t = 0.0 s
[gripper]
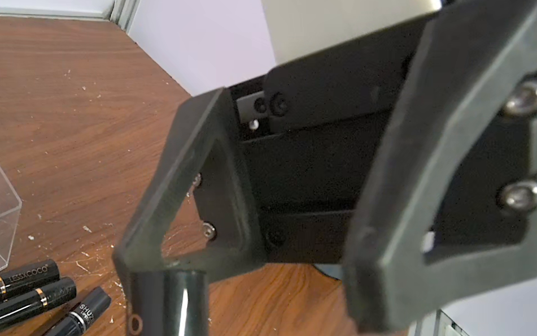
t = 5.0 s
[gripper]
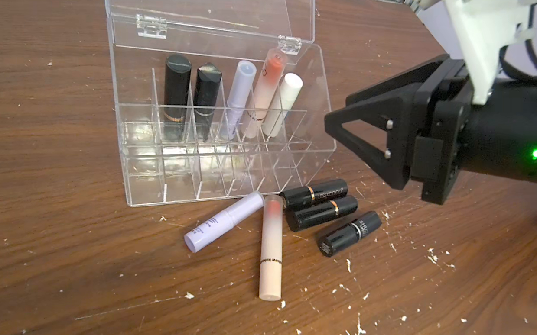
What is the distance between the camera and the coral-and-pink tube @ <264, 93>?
12.1 inches
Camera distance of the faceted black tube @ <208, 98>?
10.5 inches
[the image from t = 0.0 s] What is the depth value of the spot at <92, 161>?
16.5 inches
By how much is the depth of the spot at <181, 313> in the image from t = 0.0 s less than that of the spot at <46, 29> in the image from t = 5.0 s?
9.6 inches
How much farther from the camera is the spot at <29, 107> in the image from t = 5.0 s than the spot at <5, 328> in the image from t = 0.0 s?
1.7 inches
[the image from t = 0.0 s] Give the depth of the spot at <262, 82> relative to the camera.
5.6 inches
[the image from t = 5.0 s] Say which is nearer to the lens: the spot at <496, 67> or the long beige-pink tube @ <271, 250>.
the spot at <496, 67>
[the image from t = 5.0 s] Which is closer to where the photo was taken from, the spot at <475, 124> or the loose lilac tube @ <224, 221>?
the spot at <475, 124>
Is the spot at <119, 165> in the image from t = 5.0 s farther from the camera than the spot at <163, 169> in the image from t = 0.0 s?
yes
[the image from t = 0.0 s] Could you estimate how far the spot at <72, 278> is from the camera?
11.6 inches
